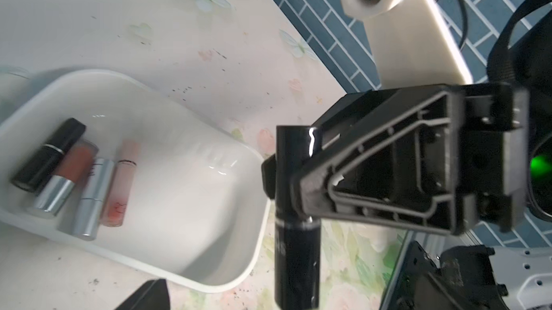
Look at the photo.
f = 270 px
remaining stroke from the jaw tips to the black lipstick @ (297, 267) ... 0.013 m
